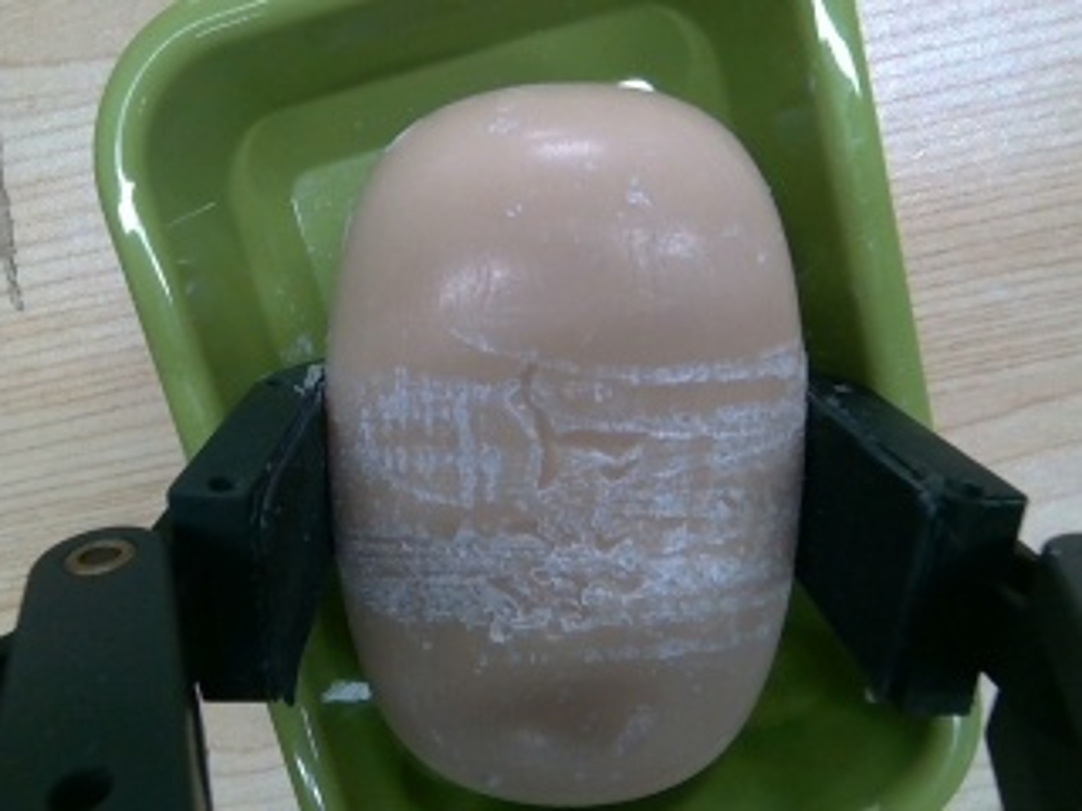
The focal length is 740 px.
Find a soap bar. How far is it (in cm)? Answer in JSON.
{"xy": [566, 363], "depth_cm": 6.9}
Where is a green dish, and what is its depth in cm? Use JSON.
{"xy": [262, 96], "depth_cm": 10.0}
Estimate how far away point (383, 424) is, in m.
0.074
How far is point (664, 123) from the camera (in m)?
0.075
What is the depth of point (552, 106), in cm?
7.5
